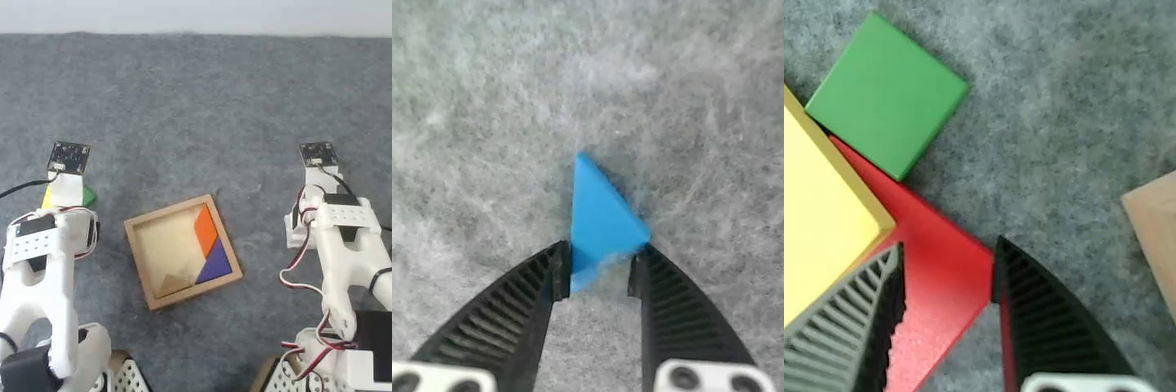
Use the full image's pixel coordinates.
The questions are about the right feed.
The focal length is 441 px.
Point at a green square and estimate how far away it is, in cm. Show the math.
Pixel: (887, 95)
Edges: (837, 60), (936, 134)
Span in pixels = √((936 − 837)² + (134 − 60)²) = 124 px
Physical span ≈ 3.6 cm
Distance from the camera = focal length × physical span ÷ span in pixels = 441 × 3.6 ÷ 124 = 12.8 cm
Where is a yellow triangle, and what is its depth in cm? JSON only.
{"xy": [795, 201], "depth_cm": 12.9}
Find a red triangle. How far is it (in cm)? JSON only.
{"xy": [932, 299], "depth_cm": 13.3}
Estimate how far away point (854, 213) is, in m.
0.121
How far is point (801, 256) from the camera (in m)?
0.131
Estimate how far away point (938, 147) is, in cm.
13.8
